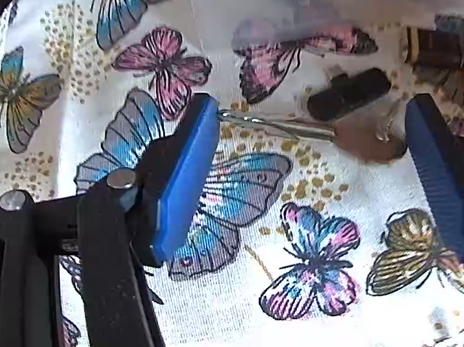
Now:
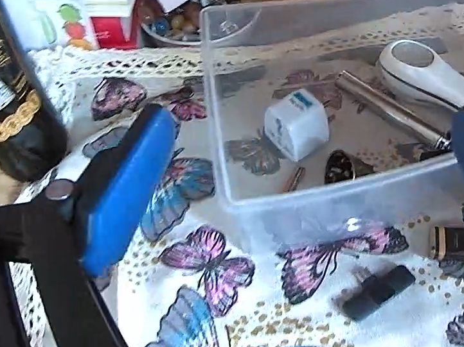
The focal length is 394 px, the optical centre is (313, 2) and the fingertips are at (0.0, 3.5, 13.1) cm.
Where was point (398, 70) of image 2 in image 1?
out of view
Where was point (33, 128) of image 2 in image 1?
out of view
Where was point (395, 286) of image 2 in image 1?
[367, 89]
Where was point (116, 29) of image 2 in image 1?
out of view
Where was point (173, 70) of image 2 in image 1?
out of view
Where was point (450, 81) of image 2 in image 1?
out of view
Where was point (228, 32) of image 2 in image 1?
out of view
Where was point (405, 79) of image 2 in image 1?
out of view
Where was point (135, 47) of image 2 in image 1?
out of view
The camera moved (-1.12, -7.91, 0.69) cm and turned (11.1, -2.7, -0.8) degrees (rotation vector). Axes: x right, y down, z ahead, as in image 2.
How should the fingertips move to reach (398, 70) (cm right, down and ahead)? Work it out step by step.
In image 1: out of view, so can't triangulate
Depth by eye ≈ 29.1 cm
Right of the camera ≈ 6.4 cm
Down from the camera ≈ 5.2 cm
Offset = (right, down, depth) − fingertips = (6.4, 5.2, 29.1) − (0.0, 3.5, 13.1) = (6.4, 1.7, 16.0) cm
Between the fingers? no
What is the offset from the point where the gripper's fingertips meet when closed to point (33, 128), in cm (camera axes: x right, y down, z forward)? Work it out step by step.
In image 1: out of view, so can't triangulate
Depth by eye ≈ 20.2 cm
Right of the camera ≈ -18.5 cm
Down from the camera ≈ 8.4 cm
Offset = (right, down, depth) − fingertips = (-18.5, 8.4, 20.2) − (0.0, 3.5, 13.1) = (-18.5, 4.9, 7.1) cm
Between the fingers? no
